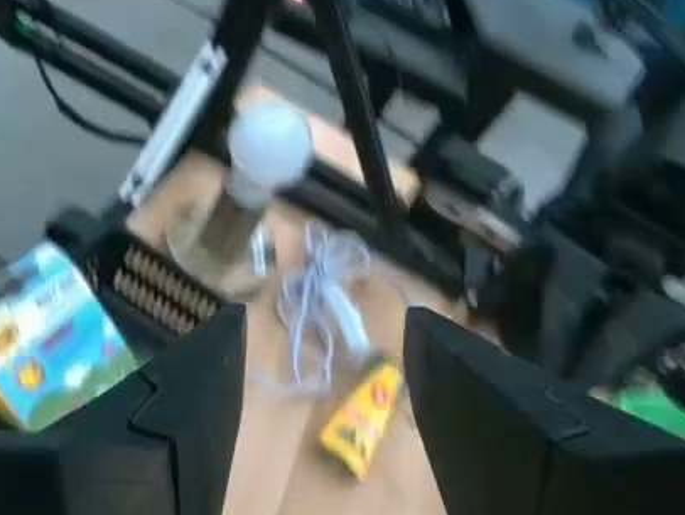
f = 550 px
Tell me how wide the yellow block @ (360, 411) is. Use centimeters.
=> I'd put it at 4.0 centimeters.
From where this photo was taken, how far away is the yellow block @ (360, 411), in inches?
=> It's 15.5 inches away.
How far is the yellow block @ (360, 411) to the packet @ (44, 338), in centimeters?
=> roughly 22.3 centimeters
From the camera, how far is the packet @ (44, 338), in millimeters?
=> 281 millimeters.
